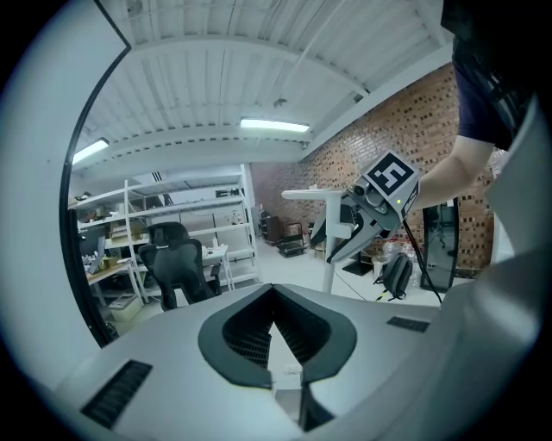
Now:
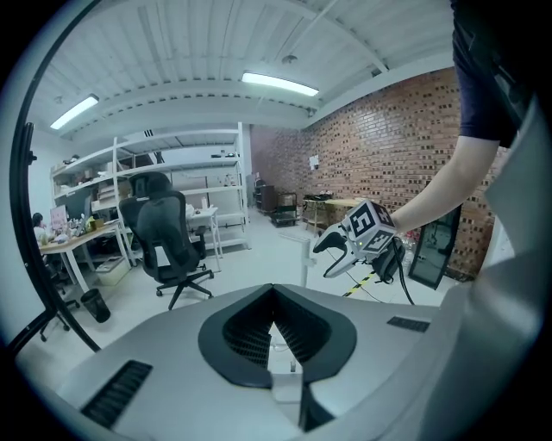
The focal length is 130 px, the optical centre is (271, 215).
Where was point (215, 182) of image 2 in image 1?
[222, 219]
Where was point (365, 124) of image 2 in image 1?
[355, 149]
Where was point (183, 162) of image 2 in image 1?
[191, 202]
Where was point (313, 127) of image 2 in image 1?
[308, 158]
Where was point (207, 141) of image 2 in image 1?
[213, 183]
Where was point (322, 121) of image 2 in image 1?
[315, 151]
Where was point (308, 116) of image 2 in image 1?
[302, 149]
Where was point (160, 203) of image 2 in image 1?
[177, 249]
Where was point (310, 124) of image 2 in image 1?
[305, 156]
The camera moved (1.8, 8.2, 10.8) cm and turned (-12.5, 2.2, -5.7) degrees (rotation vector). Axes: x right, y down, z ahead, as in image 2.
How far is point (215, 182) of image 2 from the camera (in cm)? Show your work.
Same point in image 1: (222, 219)
Lens distortion: small
With the camera's turn undone = (222, 219) rotated by (12.5, -2.2, 5.7) degrees = (216, 185)
Parallax in y = 185 - 182 = 3 px, too small to triangulate
Depth: about 313.1 cm
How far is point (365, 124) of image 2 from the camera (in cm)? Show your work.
Same point in image 1: (355, 149)
Lens distortion: too large to triangulate
Depth: about 152.9 cm
